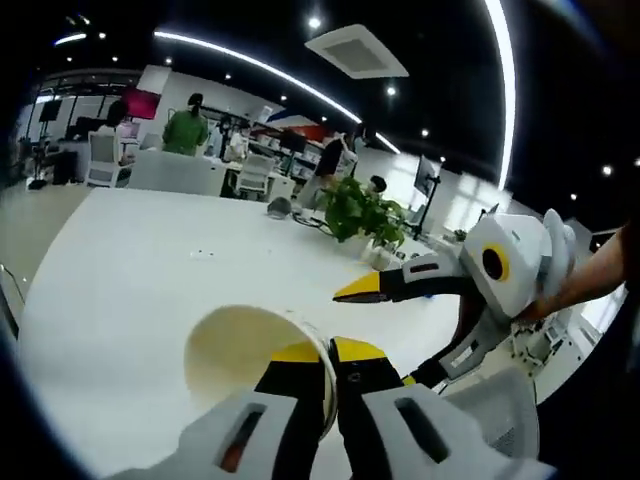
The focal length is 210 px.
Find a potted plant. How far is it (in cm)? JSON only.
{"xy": [365, 212], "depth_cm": 81.1}
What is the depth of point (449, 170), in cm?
477.0
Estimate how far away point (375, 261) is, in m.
0.869
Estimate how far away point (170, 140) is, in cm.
160.2
